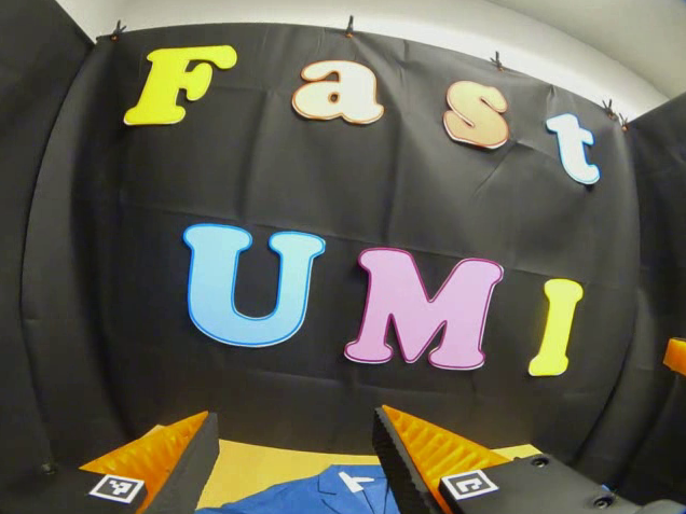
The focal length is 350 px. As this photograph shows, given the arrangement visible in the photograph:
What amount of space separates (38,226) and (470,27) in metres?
1.568

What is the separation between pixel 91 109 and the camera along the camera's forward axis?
728 mm

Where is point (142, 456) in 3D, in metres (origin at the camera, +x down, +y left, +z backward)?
(0.077, 0.065, -0.083)

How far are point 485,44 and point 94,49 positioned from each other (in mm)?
1337

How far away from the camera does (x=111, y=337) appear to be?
0.751 meters

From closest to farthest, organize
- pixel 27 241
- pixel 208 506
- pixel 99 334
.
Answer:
1. pixel 208 506
2. pixel 27 241
3. pixel 99 334

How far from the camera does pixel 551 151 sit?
34.48 inches

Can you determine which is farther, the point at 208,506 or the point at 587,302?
the point at 587,302

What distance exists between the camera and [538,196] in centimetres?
85.0

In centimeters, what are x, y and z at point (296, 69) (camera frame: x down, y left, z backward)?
(-61.2, 11.3, -84.8)

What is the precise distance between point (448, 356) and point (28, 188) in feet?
3.949

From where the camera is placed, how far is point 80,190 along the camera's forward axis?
731 mm

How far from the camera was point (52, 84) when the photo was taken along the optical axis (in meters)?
0.609

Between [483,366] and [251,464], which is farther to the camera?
[483,366]

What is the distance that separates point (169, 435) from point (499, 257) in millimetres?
873

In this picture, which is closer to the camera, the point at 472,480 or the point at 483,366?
the point at 472,480

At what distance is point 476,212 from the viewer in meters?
0.840

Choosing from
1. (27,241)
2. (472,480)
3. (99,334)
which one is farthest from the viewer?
(99,334)

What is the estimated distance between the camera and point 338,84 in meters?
0.849

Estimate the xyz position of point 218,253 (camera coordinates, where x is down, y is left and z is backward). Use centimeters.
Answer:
(-1.0, 29.7, -78.5)

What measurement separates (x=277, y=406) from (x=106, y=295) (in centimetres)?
56.5

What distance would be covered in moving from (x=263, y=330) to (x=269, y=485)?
422 mm

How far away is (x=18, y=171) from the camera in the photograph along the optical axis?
1.850ft
